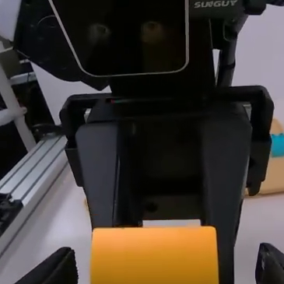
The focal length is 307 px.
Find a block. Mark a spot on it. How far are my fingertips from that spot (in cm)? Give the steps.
Where the fingertips would meet: pixel (164, 262), depth ≈ 9.5 cm
Block: pixel (156, 275), depth ≈ 7.4 cm
Ahead = object depth - fingertip depth = 7.4 - 9.5 = -2.1 cm
Right of the fingertips ≈ -0.2 cm
Down from the fingertips ≈ -0.4 cm
Distance = sqrt(ahead^2 + right^2 + down^2) = sqrt((-2.1)^2 + (-0.2)^2 + (-0.4)^2) = 2.1 cm
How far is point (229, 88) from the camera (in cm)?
14.3
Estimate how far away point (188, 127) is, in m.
0.132
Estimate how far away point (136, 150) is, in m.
0.141
